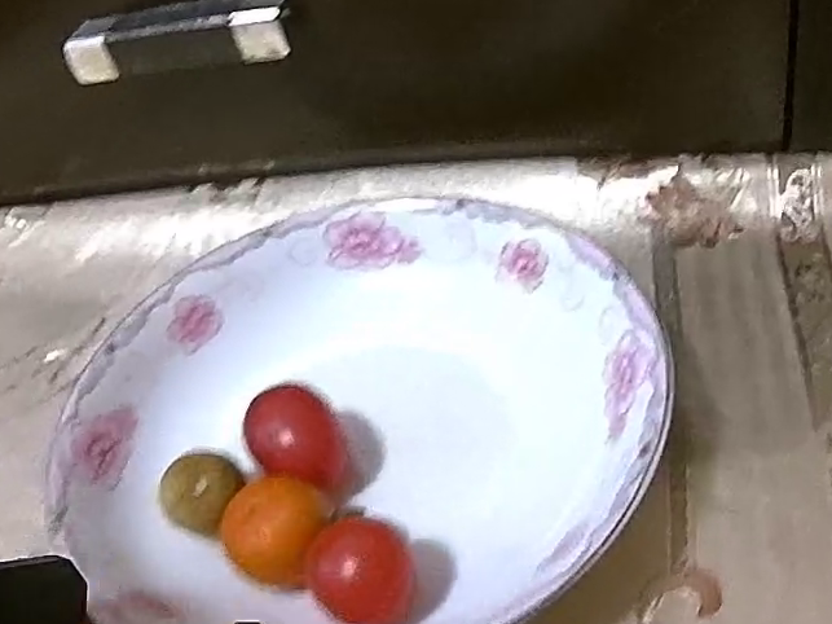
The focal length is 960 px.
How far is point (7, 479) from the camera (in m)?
0.317
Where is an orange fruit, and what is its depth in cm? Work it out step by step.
Pixel: (271, 522)
Opposite edges: (250, 576), (290, 478)
Span in the image = sqrt((290 - 250)^2 + (576 - 478)^2) = 106 px
Real span: about 2.8 cm
Distance = focal length * real span / span in the image = 960 * 2.8 / 106 = 25.4 cm
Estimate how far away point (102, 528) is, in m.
0.265
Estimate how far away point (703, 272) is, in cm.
31.2
